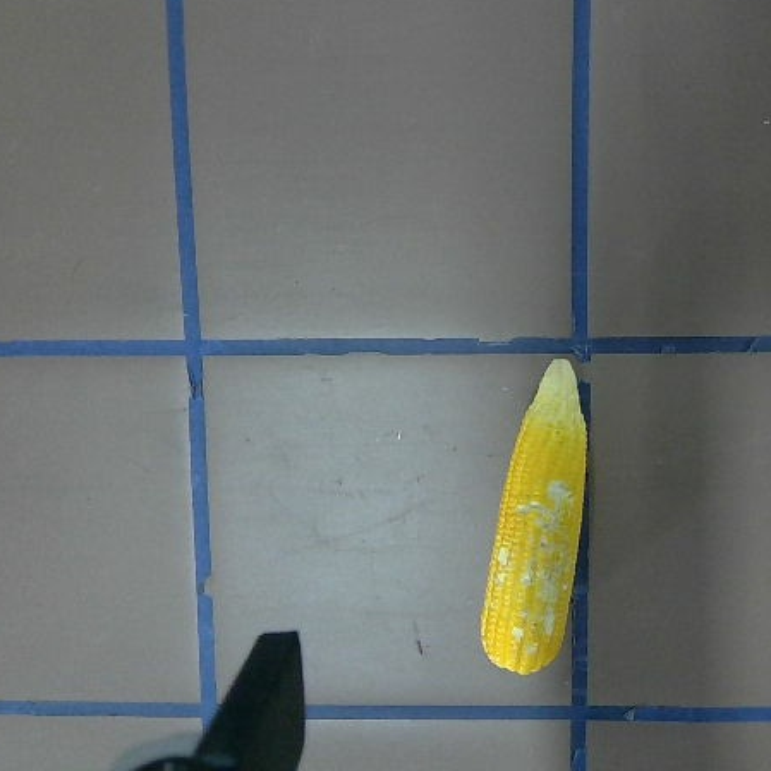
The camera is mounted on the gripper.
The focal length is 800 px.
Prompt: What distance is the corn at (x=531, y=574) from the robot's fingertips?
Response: Around 30.2 cm

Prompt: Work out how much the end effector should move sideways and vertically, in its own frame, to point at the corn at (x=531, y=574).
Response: Right by 1.6 cm, down by 9.7 cm

